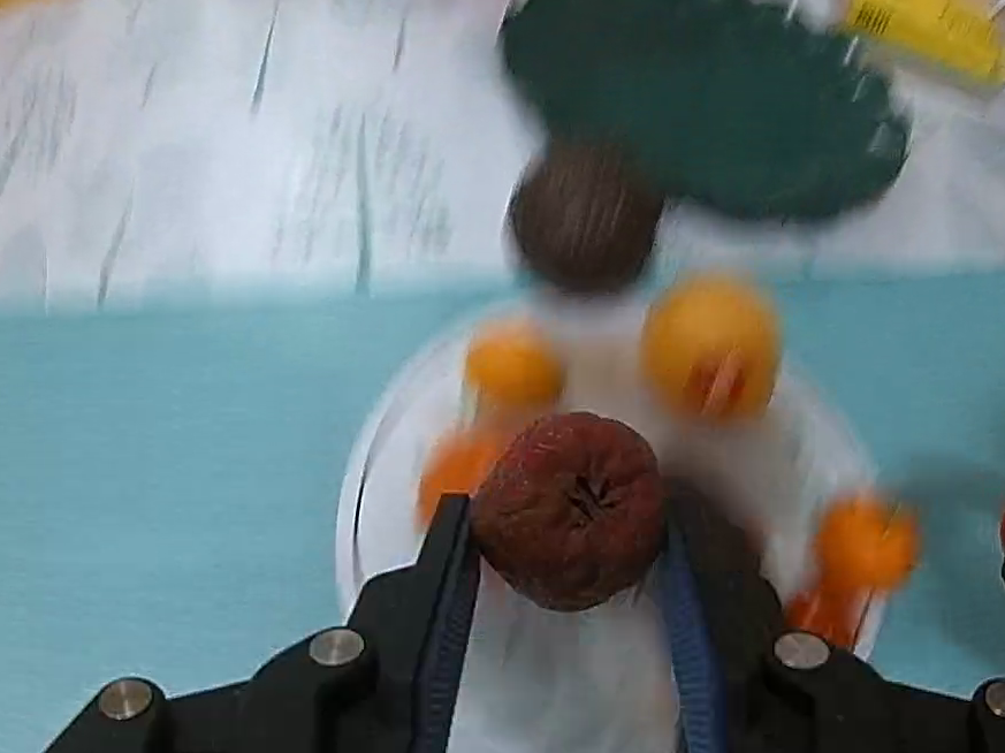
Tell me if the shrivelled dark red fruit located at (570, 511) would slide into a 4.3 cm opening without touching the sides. yes
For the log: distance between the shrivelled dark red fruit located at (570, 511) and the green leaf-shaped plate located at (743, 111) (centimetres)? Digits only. 33.6
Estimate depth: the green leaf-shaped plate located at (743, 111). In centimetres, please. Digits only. 38.5
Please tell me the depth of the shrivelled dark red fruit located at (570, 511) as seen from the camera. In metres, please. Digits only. 0.108
